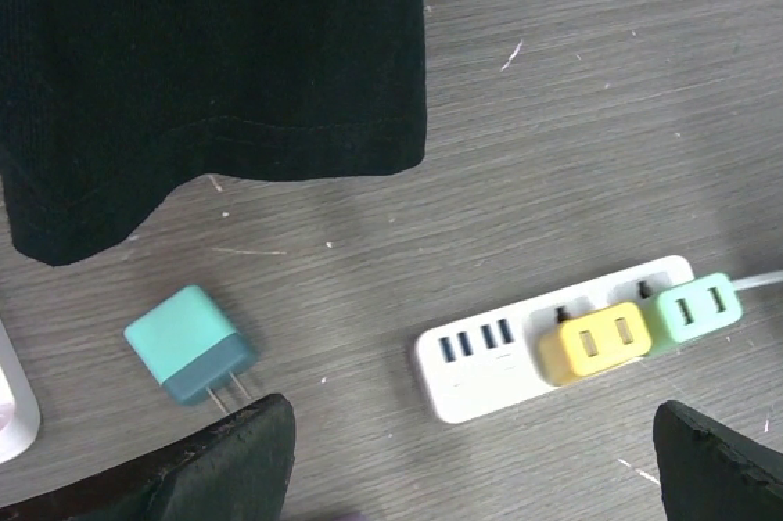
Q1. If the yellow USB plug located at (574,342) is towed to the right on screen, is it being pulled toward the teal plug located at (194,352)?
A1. no

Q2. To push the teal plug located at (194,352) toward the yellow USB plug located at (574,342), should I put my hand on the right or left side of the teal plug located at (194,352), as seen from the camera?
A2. left

